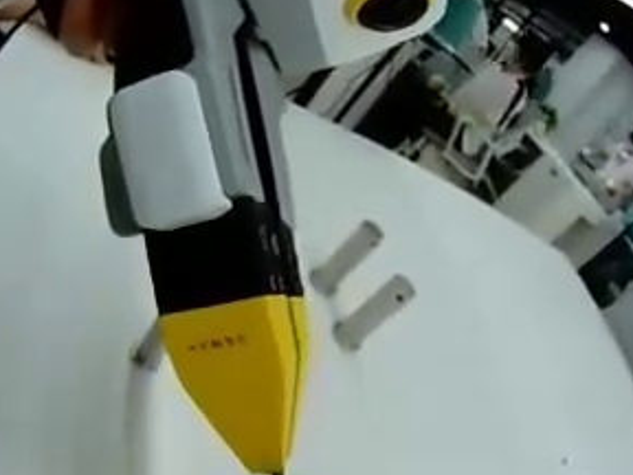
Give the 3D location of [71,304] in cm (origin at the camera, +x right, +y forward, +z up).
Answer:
(-12.9, 22.0, -3.4)

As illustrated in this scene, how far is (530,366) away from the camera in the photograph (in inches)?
19.89

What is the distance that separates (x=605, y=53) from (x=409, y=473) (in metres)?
6.410

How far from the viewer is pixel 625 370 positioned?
818 mm

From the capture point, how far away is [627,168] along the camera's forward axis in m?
3.654

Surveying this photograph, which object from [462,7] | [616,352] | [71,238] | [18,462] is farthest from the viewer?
[462,7]

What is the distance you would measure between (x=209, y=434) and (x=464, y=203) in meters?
0.641

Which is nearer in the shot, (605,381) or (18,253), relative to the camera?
(18,253)

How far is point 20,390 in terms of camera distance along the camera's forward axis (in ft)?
0.564

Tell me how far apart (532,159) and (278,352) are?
3.824 meters

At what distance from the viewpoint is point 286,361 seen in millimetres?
98

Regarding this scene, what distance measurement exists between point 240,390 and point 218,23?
8.6cm

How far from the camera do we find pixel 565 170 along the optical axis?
10.487 feet

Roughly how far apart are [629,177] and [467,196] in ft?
13.028

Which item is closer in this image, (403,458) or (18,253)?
(18,253)

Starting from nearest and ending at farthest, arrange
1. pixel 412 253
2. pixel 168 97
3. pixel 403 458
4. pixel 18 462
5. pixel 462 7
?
pixel 168 97, pixel 18 462, pixel 403 458, pixel 412 253, pixel 462 7

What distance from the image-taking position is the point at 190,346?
9.7cm

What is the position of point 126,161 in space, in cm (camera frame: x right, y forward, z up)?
(-4.0, 9.2, 1.7)

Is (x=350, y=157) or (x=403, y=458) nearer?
(x=403, y=458)

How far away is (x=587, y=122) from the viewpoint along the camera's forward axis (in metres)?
4.942

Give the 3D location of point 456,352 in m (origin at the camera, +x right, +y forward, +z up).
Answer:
(0.134, 0.419, -0.106)

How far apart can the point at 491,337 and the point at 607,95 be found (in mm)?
5879

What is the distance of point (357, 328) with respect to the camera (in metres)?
0.321
